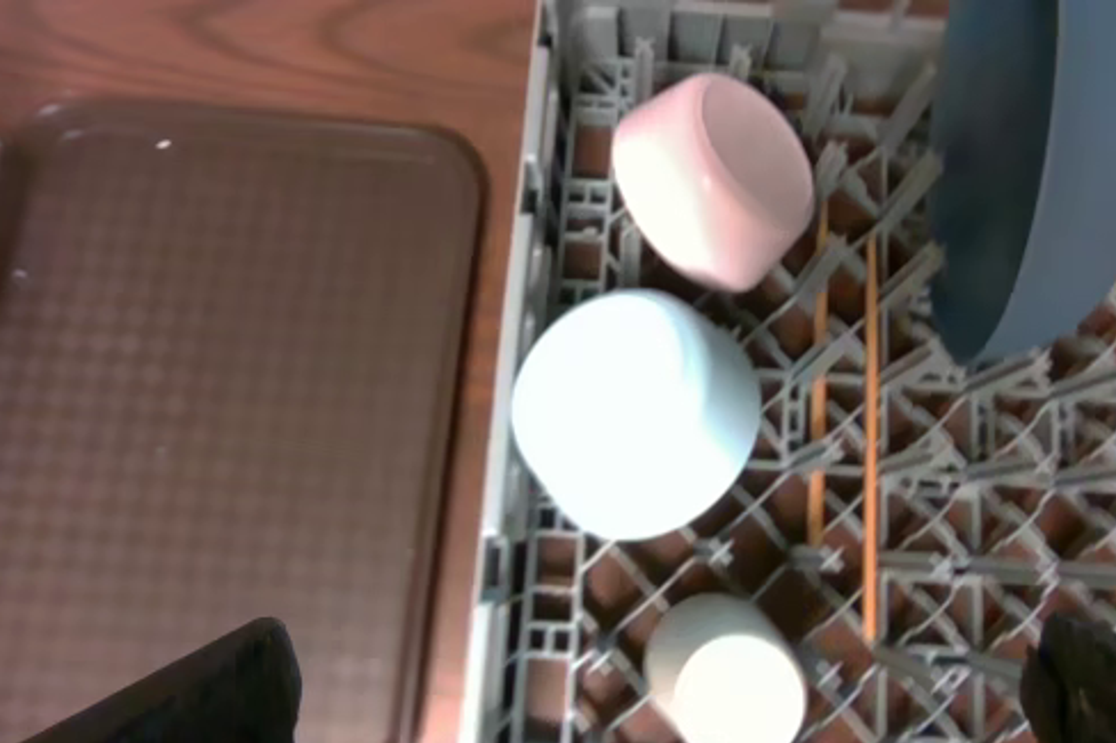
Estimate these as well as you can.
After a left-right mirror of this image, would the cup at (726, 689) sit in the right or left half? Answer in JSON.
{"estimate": "left"}
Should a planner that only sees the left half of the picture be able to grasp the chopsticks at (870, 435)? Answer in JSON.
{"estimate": "no"}
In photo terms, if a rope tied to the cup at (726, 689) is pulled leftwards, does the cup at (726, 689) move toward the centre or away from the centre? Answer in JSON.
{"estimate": "toward the centre"}
